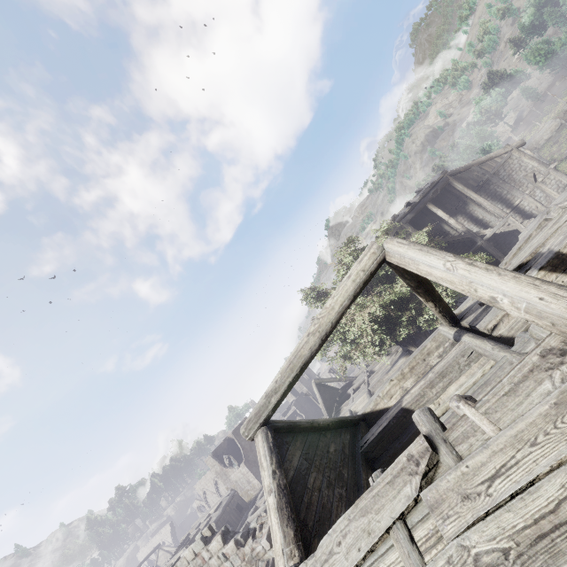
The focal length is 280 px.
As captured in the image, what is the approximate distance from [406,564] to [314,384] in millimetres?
27270

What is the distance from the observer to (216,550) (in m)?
11.2

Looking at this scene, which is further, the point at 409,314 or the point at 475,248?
the point at 475,248

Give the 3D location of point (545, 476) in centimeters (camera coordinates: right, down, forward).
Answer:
(215, 158, 233)

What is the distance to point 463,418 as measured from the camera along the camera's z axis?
10.3ft

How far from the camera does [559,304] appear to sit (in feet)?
8.64

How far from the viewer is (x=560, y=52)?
6481 centimetres

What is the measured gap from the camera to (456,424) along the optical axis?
3143mm

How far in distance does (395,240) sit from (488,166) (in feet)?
79.0

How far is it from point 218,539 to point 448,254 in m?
13.6

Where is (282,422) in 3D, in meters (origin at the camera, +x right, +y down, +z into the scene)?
(-0.03, 3.28, 6.71)

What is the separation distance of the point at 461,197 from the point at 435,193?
9.99 feet

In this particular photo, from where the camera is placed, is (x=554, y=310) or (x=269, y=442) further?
(x=269, y=442)

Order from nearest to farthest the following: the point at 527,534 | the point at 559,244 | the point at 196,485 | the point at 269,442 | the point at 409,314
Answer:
1. the point at 527,534
2. the point at 269,442
3. the point at 559,244
4. the point at 409,314
5. the point at 196,485

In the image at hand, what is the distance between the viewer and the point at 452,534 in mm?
2471

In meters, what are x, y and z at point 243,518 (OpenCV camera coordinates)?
(-4.22, 24.64, 29.70)

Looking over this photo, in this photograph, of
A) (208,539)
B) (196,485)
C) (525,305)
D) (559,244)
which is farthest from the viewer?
(196,485)

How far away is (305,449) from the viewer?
6523 millimetres

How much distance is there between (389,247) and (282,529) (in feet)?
16.0

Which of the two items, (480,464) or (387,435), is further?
(387,435)

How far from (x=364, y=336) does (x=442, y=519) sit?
14299 mm

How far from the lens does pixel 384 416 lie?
778 cm

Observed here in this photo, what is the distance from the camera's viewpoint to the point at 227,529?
11.8 meters
